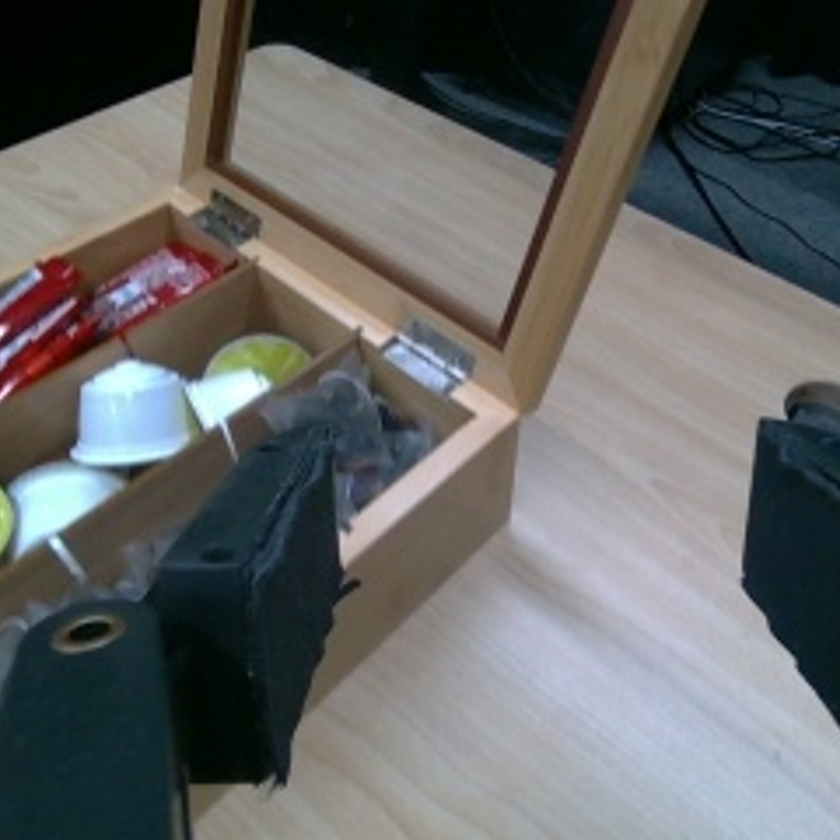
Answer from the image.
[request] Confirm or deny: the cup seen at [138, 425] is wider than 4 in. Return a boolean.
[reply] False
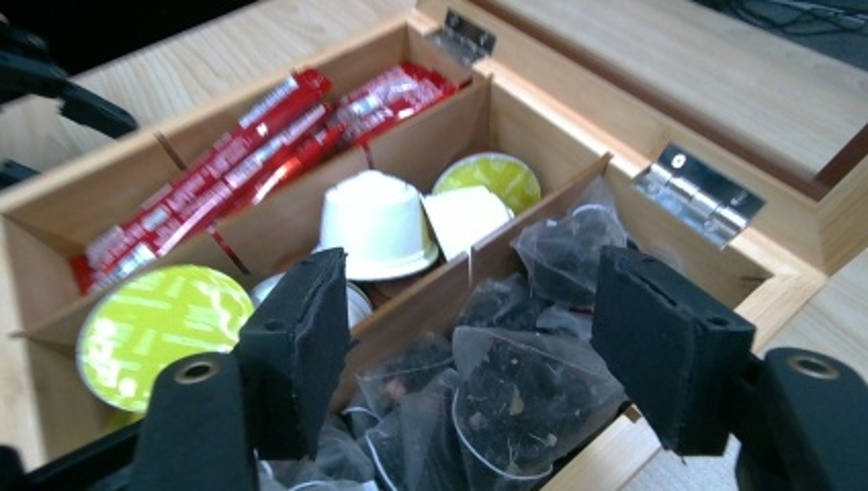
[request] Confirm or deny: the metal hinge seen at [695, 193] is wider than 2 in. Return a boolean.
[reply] False
